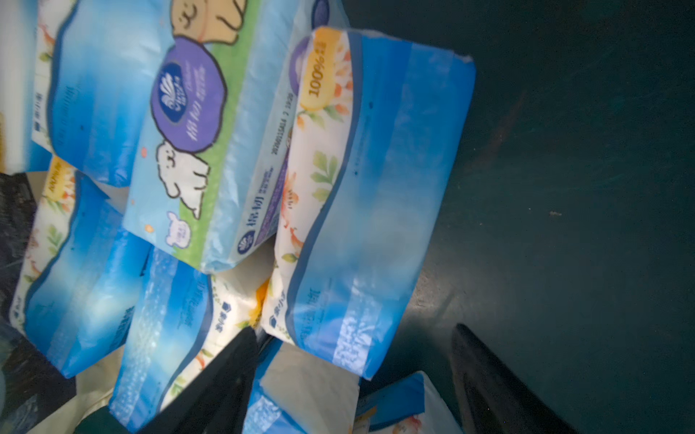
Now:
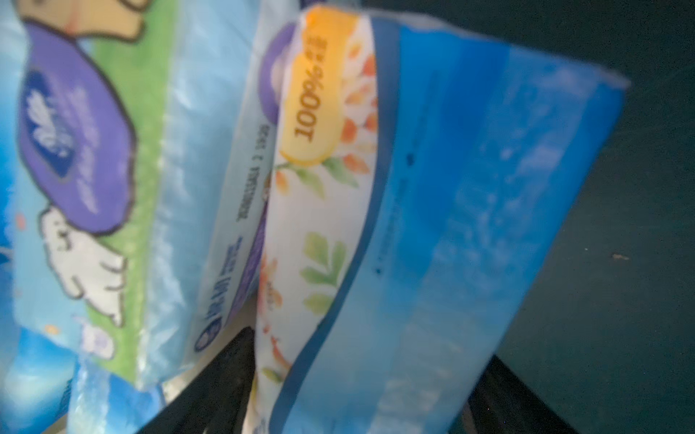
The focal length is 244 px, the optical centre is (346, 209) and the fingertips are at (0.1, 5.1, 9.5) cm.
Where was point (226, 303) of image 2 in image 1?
[259, 219]
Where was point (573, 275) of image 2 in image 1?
[521, 230]
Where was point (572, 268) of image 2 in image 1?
[520, 225]
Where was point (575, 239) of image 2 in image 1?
[520, 201]
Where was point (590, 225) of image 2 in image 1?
[530, 188]
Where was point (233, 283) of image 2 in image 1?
[264, 203]
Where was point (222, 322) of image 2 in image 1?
[254, 237]
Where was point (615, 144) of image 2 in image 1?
[540, 125]
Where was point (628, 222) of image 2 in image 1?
[557, 185]
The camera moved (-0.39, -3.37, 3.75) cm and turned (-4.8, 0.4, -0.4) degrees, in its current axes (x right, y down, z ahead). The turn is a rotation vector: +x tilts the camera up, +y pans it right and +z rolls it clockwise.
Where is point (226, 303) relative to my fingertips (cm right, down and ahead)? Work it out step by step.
In image 1: (259, 219)
Lens distortion: small
Without the rotation = (259, 219) rotated by (4.8, -0.4, 0.4) degrees = (257, 198)
Shift in y = 198 - 303 = -105 px
Pixels from centre = 198 - 209 = -11 px
Depth = (focal length × move down - pixels from centre × move ahead) / shift = (244 × (-3.37) - (-11) × 3.75) / (-105) = (-822.28 - (-41.25)) / (-105) = -781.03 / (-105) = 7.4 cm
Right of the camera ≈ -3.7 cm
Down from the camera ≈ 2.7 cm
From the fingertips = (right, down, depth) - fingertips = (-3.7, 2.7, 7.4) - (0.1, 5.1, 9.5) = (-3.8, -2.4, -2.1) cm
Would closing now pinch that exact spot? no
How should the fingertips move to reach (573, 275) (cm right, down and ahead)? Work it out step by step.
In image 1: (521, 230)
Lens distortion: small
Without the rotation = (521, 230) rotated by (4.8, -0.4, 0.4) degrees = (518, 211)
Shift in y = 211 - 275 = -64 px
Pixels from centre = 211 - 209 = 2 px
Depth = (focal length × move down - pixels from centre × move ahead) / shift = (244 × (-3.37) - 2 × 3.75) / (-64) = (-822.28 - 7.5) / (-64) = -829.78 / (-64) = 13.0 cm
Right of the camera ≈ 12.1 cm
Down from the camera ≈ 3.3 cm
From the fingertips = (right, down, depth) - fingertips = (12.1, 3.3, 13.0) - (0.1, 5.1, 9.5) = (12.0, -1.8, 3.5) cm
Would closing now pinch that exact spot? no
